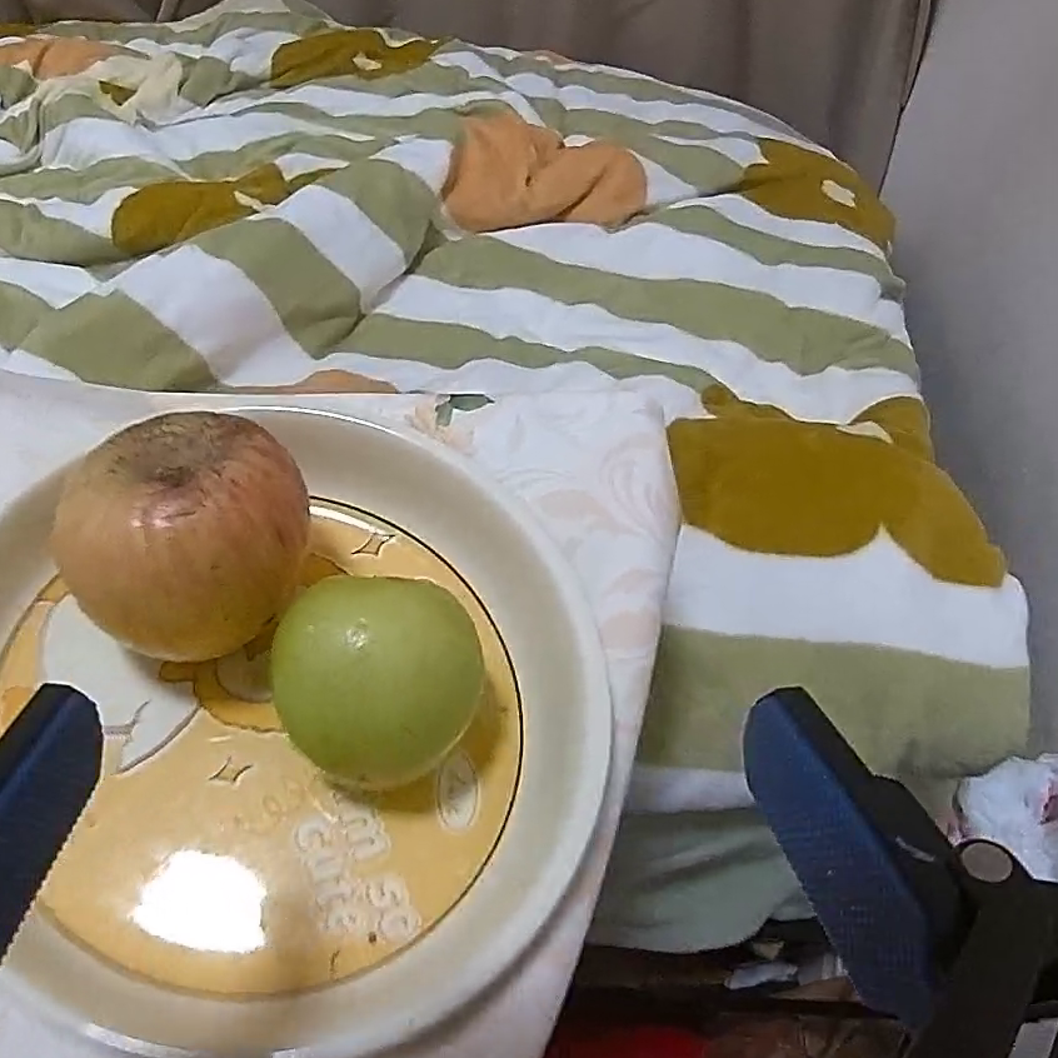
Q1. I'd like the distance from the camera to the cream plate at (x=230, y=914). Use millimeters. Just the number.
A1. 173

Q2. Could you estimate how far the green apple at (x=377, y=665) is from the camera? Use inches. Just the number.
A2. 6.8

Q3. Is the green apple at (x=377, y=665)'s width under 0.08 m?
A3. Yes

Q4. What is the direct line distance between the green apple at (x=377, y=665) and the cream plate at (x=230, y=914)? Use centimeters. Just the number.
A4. 8.1

